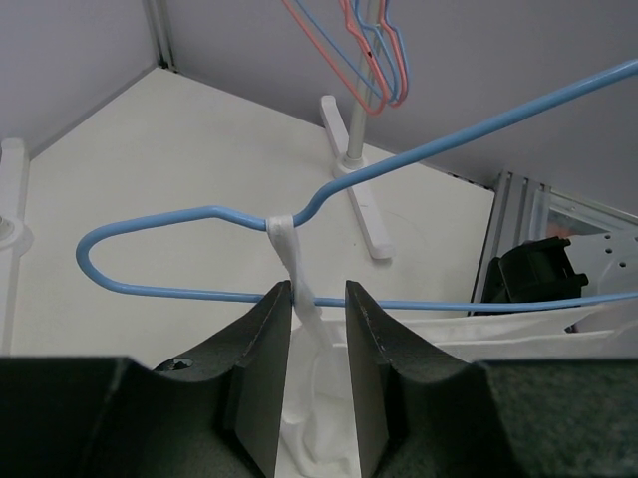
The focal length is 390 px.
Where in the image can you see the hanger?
[200,212]

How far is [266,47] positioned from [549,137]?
1.730 ft

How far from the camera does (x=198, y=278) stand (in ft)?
1.73

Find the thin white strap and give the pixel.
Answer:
(290, 245)

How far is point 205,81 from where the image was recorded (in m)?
0.85

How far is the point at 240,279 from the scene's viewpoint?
533mm

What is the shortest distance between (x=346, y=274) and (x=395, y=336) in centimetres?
46.3

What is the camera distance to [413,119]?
2.355 ft

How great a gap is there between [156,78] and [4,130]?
11.30 inches

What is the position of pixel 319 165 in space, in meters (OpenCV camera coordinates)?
(-0.004, -0.137, 0.677)

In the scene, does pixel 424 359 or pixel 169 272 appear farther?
pixel 169 272

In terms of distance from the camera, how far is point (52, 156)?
62.5cm

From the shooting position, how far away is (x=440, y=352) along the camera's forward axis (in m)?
0.08

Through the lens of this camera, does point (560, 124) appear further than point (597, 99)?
Yes

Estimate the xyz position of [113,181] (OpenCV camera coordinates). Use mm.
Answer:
(-326, -99, 608)

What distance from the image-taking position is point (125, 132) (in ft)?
2.21

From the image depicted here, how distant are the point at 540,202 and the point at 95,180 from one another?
0.74 m

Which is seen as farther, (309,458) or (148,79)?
(148,79)

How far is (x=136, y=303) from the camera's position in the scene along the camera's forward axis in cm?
49.7
